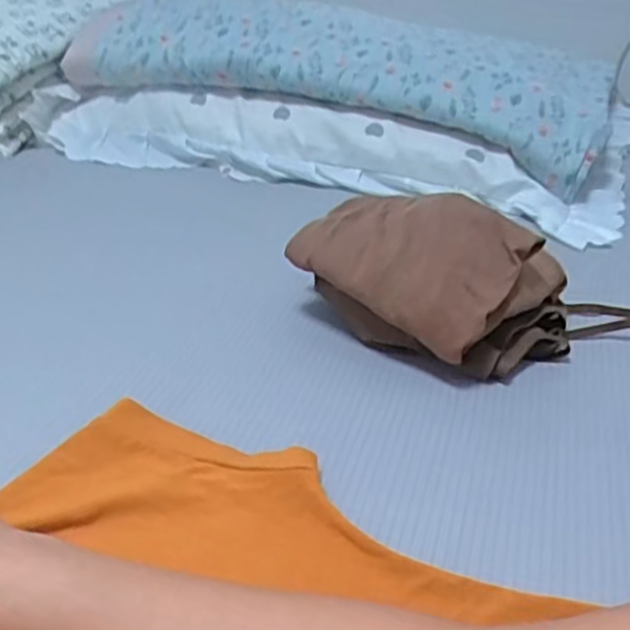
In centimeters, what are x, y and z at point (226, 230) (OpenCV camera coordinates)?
(-11.6, -11.1, 94.4)

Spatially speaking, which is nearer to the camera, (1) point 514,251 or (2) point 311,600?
(2) point 311,600

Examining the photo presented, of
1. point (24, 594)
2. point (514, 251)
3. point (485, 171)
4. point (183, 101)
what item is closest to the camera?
point (24, 594)

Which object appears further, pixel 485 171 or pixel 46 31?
pixel 46 31

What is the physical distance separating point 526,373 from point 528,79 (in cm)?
46.8

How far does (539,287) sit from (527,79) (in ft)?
1.359

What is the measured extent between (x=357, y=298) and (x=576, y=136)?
420 mm

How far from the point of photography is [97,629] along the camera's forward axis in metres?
0.287

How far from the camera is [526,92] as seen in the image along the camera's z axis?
0.843m

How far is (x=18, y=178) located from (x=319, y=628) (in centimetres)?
83.0

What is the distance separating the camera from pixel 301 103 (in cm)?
87.4

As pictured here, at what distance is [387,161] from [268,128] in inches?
6.21

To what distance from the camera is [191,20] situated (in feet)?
3.021

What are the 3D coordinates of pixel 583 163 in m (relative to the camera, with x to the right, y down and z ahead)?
(0.305, -0.172, 0.813)

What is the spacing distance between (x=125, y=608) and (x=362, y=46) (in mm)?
735

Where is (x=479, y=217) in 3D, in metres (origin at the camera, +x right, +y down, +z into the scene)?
(0.124, -0.074, 0.541)

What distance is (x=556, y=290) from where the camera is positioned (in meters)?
0.583

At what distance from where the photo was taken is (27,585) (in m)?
0.289

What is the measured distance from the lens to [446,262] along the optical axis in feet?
1.720

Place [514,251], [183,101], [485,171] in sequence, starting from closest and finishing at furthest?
[514,251] < [485,171] < [183,101]

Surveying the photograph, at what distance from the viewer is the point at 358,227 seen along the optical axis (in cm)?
57.0

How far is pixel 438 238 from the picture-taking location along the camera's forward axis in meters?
0.545
